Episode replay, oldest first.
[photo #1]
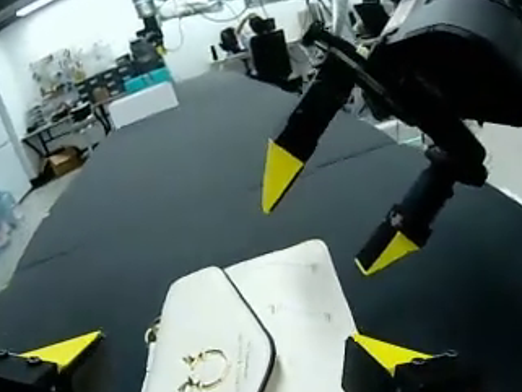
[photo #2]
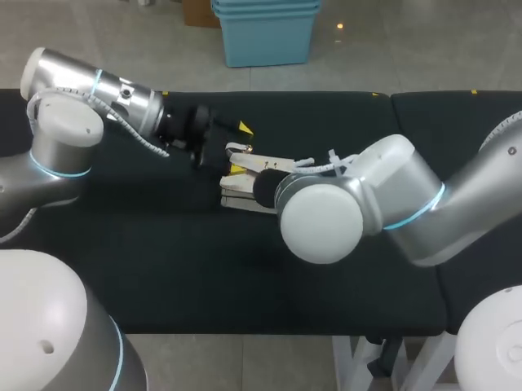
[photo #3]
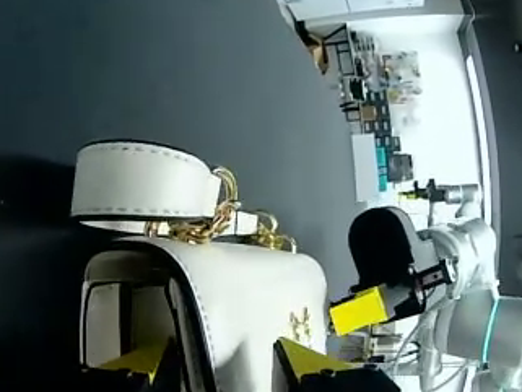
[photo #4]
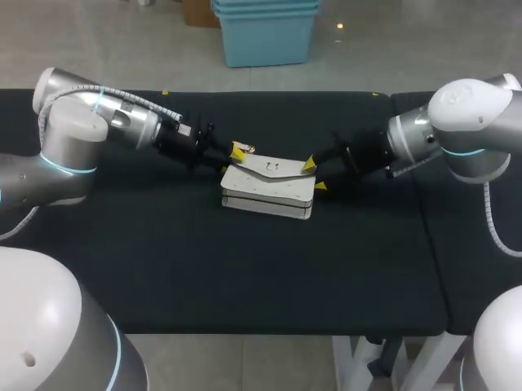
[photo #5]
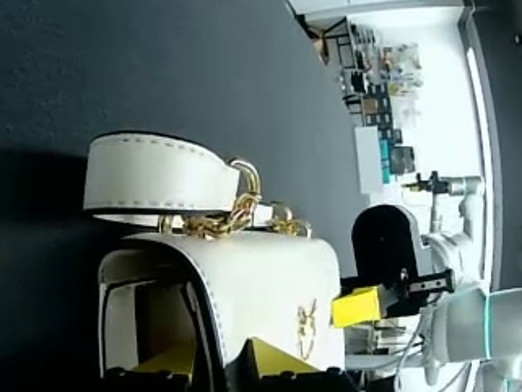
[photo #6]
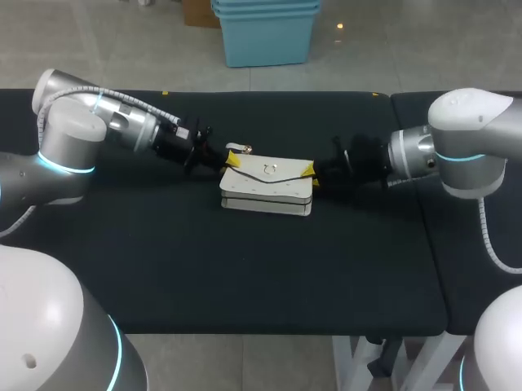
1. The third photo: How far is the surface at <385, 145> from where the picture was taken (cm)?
Approximately 494 centimeters.
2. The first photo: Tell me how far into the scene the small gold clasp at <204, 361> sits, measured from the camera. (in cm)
18 centimeters or so.
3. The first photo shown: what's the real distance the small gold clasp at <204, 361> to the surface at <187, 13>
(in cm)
Close to 250 centimeters.
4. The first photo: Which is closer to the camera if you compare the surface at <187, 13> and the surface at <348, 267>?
the surface at <348, 267>
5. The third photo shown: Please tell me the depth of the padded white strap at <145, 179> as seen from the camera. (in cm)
About 8 centimeters from the camera.
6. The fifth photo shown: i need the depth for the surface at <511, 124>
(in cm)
Roughly 403 centimeters from the viewpoint.
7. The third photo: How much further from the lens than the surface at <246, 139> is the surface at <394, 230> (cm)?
About 5 centimeters further away.
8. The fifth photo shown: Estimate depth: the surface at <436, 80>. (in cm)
The depth is 478 centimeters.
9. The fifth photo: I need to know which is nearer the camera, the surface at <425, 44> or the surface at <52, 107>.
The surface at <52, 107>, it seems.
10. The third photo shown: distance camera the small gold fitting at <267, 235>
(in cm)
About 26 centimeters.
